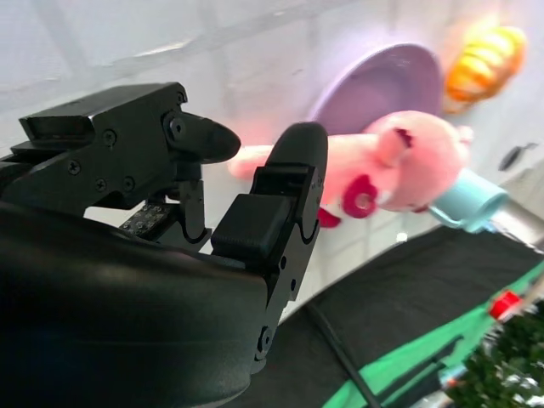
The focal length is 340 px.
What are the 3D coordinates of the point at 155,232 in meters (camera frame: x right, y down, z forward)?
(-0.041, 0.009, 0.115)

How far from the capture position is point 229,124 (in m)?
0.30

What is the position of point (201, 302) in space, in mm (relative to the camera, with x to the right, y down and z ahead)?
(-15, 20, 70)

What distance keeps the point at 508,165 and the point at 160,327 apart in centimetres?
81.4

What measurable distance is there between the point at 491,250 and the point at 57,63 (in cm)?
101.5

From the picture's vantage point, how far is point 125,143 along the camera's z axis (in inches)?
3.26

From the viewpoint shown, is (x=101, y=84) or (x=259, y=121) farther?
(x=259, y=121)

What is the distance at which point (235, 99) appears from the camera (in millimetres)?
286

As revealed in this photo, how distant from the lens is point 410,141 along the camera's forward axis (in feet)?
0.89

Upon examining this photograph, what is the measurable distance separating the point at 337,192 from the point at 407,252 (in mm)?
712

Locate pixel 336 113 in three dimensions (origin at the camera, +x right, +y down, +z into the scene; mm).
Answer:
(63, -95, 343)

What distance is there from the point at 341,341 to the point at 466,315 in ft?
1.05

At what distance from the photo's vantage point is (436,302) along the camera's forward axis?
2.723 feet

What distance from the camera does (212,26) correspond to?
24.3 cm

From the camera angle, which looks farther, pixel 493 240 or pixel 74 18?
pixel 493 240

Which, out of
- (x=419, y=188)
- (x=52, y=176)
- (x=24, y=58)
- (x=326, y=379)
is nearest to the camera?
(x=52, y=176)

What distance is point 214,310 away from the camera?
0.07 metres

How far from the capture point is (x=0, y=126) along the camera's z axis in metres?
0.21

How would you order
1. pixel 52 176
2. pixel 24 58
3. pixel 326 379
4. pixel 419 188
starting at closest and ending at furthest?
1. pixel 52 176
2. pixel 24 58
3. pixel 419 188
4. pixel 326 379

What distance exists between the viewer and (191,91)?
261mm

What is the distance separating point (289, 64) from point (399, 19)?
131 millimetres

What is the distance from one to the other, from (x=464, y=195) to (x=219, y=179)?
1.118 ft

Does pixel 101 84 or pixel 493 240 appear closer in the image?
pixel 101 84
